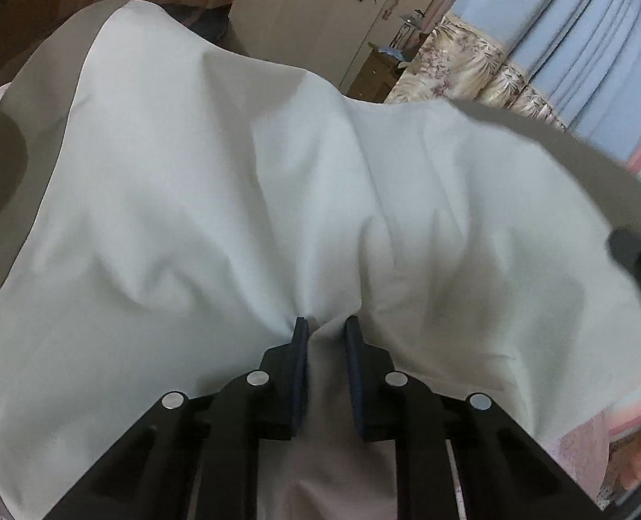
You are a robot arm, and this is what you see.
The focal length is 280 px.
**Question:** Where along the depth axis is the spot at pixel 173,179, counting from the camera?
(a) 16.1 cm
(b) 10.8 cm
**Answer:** b

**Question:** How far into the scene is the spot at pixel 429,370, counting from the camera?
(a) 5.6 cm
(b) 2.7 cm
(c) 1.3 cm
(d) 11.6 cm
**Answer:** d

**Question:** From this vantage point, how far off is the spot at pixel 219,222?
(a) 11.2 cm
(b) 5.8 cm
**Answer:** a

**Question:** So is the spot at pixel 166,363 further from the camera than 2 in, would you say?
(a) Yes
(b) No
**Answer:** a

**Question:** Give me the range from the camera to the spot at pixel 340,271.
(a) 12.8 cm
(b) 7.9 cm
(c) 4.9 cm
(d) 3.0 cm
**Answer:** a

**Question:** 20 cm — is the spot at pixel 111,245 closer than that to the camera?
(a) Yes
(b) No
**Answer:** a

